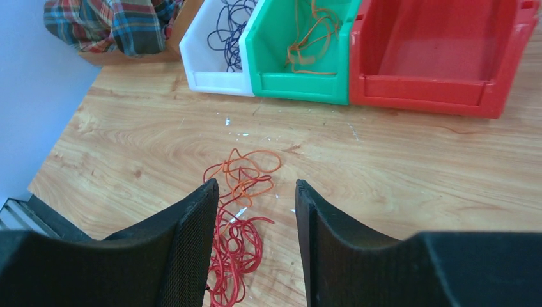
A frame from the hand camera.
Q: The spot at 218,38 further away than the spot at 327,250?
(1) No
(2) Yes
A: 2
Q: Work out how far the spot at 167,190 is from the camera's viewpoint.
(1) 38.5 centimeters
(2) 185.0 centimeters
(3) 405.7 centimeters
(4) 84.4 centimeters
A: 1
Q: Tell me the depth offset from the spot at 512,23 to the spot at 154,178.
(1) 12.7 centimeters
(2) 22.2 centimeters
A: 2
Q: Estimate how far from the lens the spot at 296,294 is.
(1) 24.9 centimeters
(2) 45.9 centimeters
A: 1
